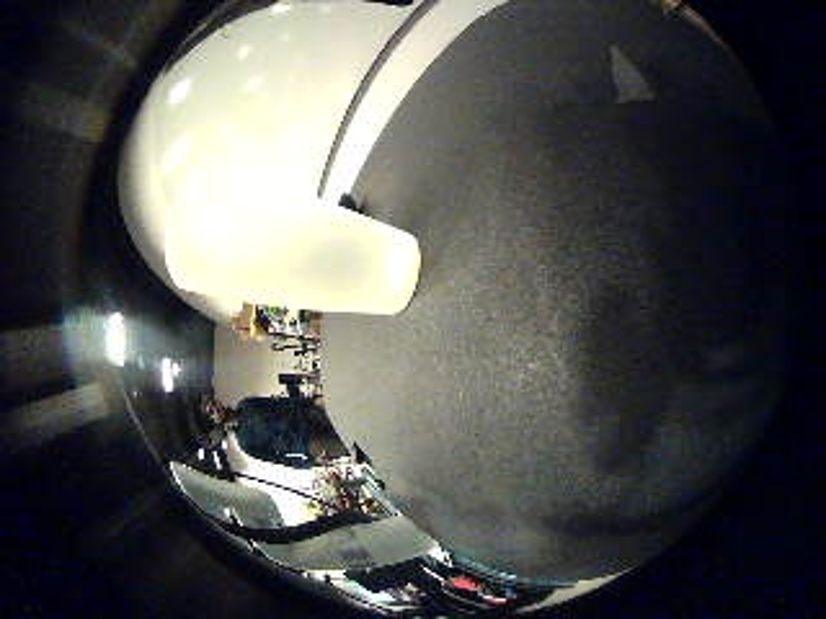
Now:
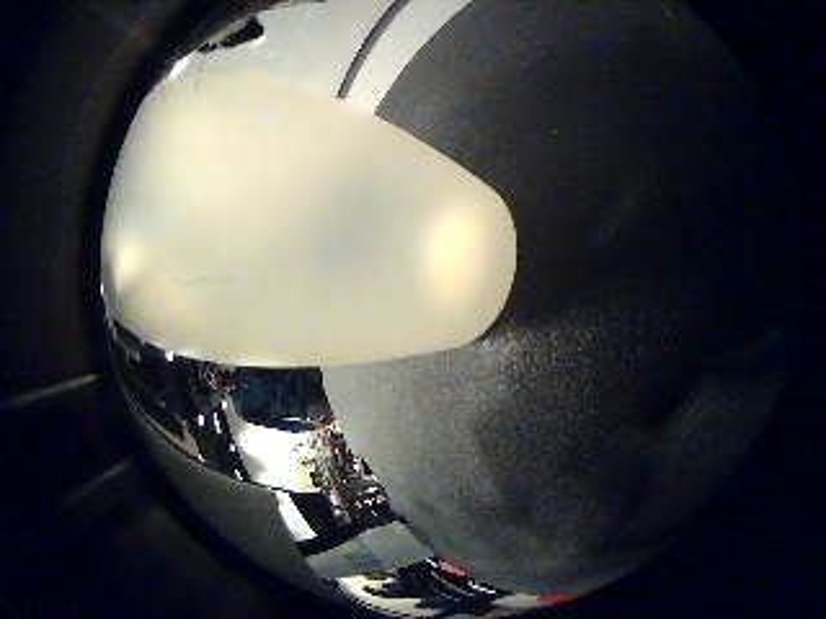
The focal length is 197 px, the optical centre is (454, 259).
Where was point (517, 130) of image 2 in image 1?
[423, 200]
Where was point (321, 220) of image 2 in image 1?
[341, 246]
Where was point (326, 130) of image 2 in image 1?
[340, 226]
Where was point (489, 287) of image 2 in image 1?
[400, 273]
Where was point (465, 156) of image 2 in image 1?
[405, 214]
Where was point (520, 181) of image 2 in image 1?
[420, 227]
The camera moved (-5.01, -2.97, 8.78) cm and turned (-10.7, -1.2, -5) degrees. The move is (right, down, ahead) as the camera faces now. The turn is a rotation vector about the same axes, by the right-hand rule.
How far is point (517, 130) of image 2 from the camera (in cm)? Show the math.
Match in image 1: (423, 200)
Lens distortion: too large to triangulate
Depth ≈ 8.2 cm
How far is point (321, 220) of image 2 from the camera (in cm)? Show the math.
Match in image 1: (341, 246)
Lens distortion: too large to triangulate
Depth ≈ 2.0 cm
